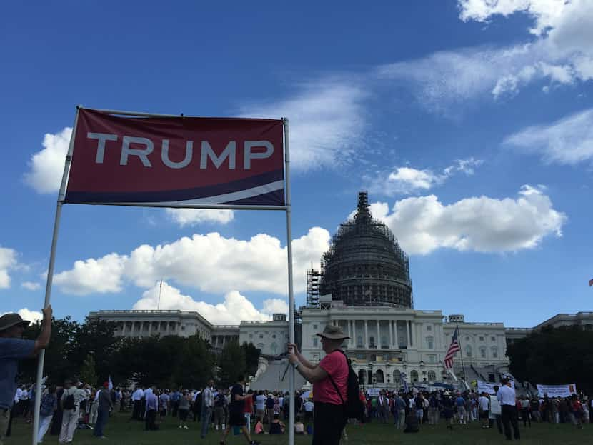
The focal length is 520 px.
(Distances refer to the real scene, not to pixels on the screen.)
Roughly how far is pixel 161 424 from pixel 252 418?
35.4 feet

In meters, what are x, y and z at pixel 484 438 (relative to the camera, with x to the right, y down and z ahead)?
(6.96, 8.04, 19.47)

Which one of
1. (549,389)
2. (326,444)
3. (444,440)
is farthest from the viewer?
(549,389)

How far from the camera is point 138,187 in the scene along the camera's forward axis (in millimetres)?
9609

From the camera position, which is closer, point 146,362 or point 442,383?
point 442,383

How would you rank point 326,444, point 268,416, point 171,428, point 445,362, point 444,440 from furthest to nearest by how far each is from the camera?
point 445,362 > point 268,416 > point 171,428 > point 444,440 > point 326,444

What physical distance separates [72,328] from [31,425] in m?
45.8

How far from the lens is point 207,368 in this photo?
6925 centimetres

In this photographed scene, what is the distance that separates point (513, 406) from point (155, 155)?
1438cm

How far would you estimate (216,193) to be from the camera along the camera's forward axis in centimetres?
974

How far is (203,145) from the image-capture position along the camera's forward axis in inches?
396

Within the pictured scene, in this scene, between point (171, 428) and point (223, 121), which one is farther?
point (171, 428)

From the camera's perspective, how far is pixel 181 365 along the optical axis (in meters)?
65.8

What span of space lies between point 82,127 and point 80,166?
0.75m

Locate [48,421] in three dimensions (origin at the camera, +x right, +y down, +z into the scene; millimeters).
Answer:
(-8262, 6609, 17453)

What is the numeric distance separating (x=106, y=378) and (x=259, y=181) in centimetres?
6044

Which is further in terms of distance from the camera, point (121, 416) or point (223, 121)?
point (121, 416)

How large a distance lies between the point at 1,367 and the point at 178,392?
33.9 metres

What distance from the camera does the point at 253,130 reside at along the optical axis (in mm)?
10172

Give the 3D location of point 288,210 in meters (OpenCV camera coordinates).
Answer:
(-0.15, -0.22, 9.57)

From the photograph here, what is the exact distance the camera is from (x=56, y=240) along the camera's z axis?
8195 millimetres

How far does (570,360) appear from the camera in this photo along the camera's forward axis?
63.6 metres

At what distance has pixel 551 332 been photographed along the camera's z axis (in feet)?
253
